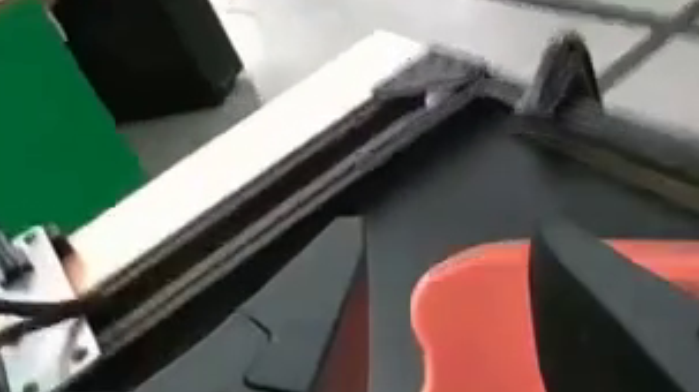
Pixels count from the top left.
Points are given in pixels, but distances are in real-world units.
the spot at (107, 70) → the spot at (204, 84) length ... 35.9 centimeters.
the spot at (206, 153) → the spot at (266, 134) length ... 5.4 centimeters.
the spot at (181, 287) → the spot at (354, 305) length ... 39.0 centimeters.
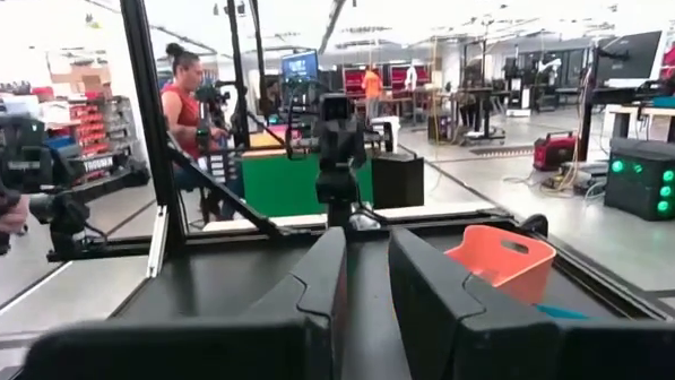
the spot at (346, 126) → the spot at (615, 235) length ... 309.9 centimeters.
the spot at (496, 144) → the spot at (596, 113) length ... 125.4 centimeters.
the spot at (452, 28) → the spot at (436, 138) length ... 154.0 centimeters.
